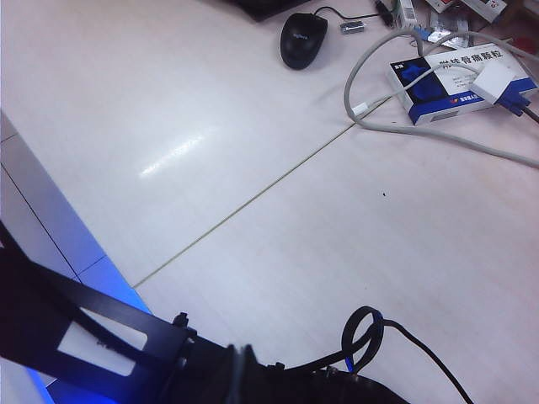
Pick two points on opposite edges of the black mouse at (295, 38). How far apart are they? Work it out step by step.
Actual size ≈ 5.8 cm
Edges: (281, 33), (319, 48)
Size in pixels = √((319 - 281)² + (48 - 33)²) = 41 px
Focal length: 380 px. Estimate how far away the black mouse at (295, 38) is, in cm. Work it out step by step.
Depth = focal length × actual size / size in pixels = 380 × 5.8 / 41 = 53.8 cm
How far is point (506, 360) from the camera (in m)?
0.39
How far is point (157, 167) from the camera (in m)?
0.48
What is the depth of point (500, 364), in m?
0.39
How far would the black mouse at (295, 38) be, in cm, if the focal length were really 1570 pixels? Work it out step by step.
Depth = focal length × actual size / size in pixels = 1570 × 5.8 / 41 = 222.1 cm
